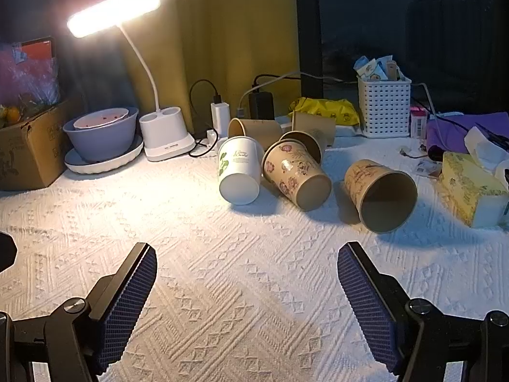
Find a white cup. Give the pixel, then the depth in centimeters.
=> (x=238, y=170), 38.3 cm
How far is the patterned brown cup at (x=297, y=176) from where the picture was taken (centimeters)? Just the number.
=> 35.3
Point to a bowl, then give the depth in centimeters.
=> (x=102, y=135), 50.8 cm
